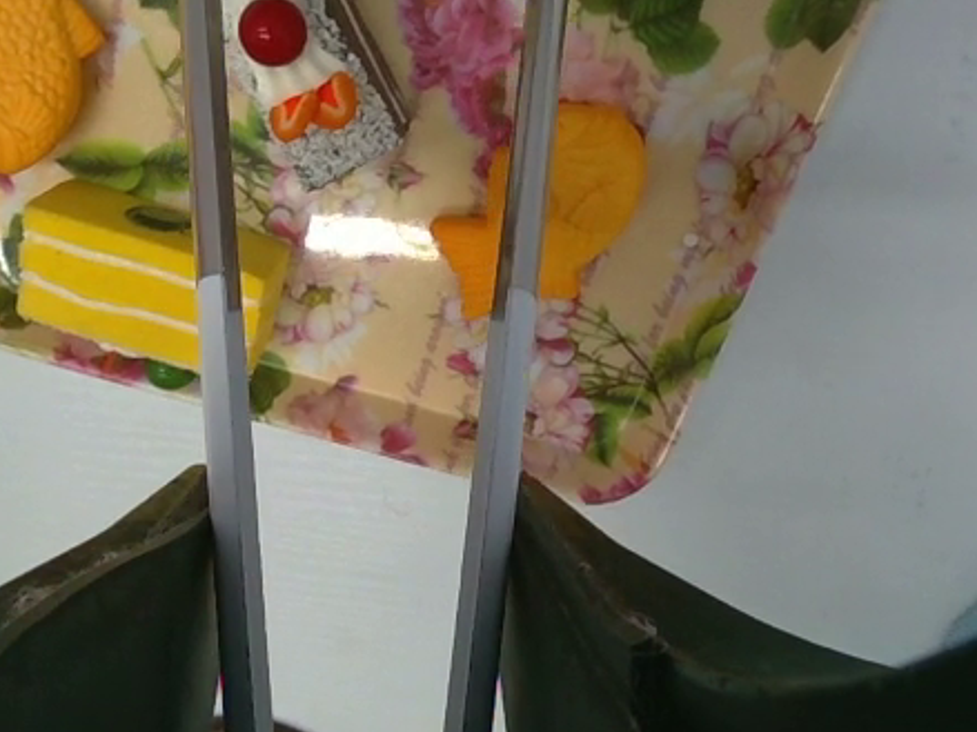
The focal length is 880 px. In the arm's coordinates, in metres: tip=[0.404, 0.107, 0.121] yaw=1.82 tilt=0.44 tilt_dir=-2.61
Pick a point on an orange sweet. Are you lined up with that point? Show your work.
Orange sweet: at (7, 56)
Going straight down, the gripper lands at: (415, 282)
Offset right in the image ≈ -0.100 m
Offset up in the image ≈ 0.058 m
Image right, in the arm's axes = (cos(yaw), sin(yaw)) = (cos(1.82), sin(1.82)) = (-0.247, 0.969)
Image up, in the arm's axes = (-sin(yaw), cos(yaw)) = (-0.969, -0.247)
Move = offset right * image right + offset up * image up = -0.100 * (-0.247, 0.969) + 0.058 * (-0.969, -0.247) = (-0.032, -0.111) m
New position = tip + move = (0.404, 0.107) + (-0.032, -0.111) = (0.372, -0.004) m
Length of the move = sqrt((-0.032)^2 + (-0.111)^2) = 0.116 m
Lined up (within 0.02 m)? 0.116 >= 0.02, so no
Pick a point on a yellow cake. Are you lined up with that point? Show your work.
Yellow cake: at (105, 256)
Going straight down, the gripper lands at: (415, 282)
Offset right in the image ≈ -0.076 m
Offset up in the image ≈ 0.012 m
Image right, in the arm's axes = (cos(yaw), sin(yaw)) = (cos(1.82), sin(1.82)) = (-0.247, 0.969)
Image up, in the arm's axes = (-sin(yaw), cos(yaw)) = (-0.969, -0.247)
Move = offset right * image right + offset up * image up = -0.076 * (-0.247, 0.969) + 0.012 * (-0.969, -0.247) = (0.007, -0.077) m
New position = tip + move = (0.404, 0.107) + (0.007, -0.077) = (0.411, 0.030) m
Length of the move = sqrt(0.007^2 + (-0.077)^2) = 0.077 m
Lined up (within 0.02 m)? 0.077 >= 0.02, so no
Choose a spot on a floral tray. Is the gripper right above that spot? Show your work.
Floral tray: at (733, 54)
Going straight down, the gripper lands at: (415, 282)
Offset right in the image ≈ 0.074 m
Offset up in the image ≈ 0.061 m
Image right, in the arm's axes = (cos(yaw), sin(yaw)) = (cos(1.82), sin(1.82)) = (-0.247, 0.969)
Image up, in the arm's axes = (-sin(yaw), cos(yaw)) = (-0.969, -0.247)
Move = offset right * image right + offset up * image up = 0.074 * (-0.247, 0.969) + 0.061 * (-0.969, -0.247) = (-0.077, 0.057) m
New position = tip + move = (0.404, 0.107) + (-0.077, 0.057) = (0.327, 0.164) m
Length of the move = sqrt((-0.077)^2 + 0.057^2) = 0.096 m
Lined up (within 0.02 m)? 0.096 >= 0.02, so no
